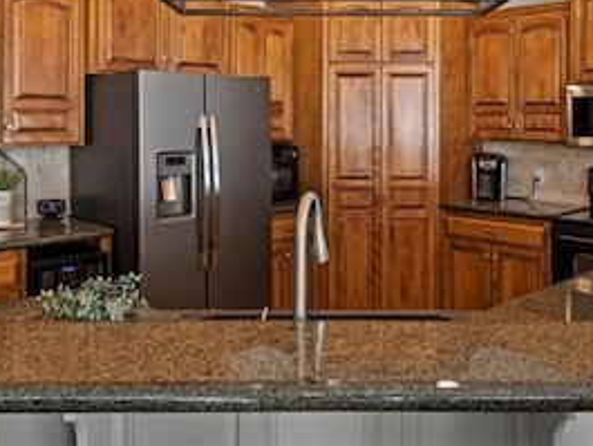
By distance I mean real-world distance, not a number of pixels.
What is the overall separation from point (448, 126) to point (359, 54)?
78 cm

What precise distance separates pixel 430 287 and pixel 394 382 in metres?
3.63

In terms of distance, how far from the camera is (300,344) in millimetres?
1451

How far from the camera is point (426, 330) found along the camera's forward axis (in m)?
1.54

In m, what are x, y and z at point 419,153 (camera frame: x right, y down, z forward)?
(0.81, -0.46, 4.67)

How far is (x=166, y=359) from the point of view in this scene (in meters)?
1.35

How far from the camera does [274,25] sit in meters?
4.62

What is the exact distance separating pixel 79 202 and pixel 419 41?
232cm

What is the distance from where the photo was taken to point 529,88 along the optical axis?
448 centimetres

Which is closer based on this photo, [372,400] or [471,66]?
[372,400]

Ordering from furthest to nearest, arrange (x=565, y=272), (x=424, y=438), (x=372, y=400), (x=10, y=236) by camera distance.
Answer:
(x=565, y=272) → (x=10, y=236) → (x=424, y=438) → (x=372, y=400)

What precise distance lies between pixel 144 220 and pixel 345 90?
1.68 meters

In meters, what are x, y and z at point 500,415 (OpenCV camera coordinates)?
(0.42, 0.39, 1.54)

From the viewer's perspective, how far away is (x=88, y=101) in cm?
384

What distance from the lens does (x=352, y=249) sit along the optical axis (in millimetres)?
4723

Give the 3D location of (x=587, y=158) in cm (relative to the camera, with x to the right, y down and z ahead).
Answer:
(189, -43, 458)

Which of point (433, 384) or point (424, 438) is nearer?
point (433, 384)

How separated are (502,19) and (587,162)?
3.55ft

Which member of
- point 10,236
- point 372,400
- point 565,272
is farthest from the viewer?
point 565,272

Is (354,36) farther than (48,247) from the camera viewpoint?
Yes

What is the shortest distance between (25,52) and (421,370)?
9.83ft

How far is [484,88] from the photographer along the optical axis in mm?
4718

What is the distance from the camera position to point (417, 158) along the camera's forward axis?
15.3 ft
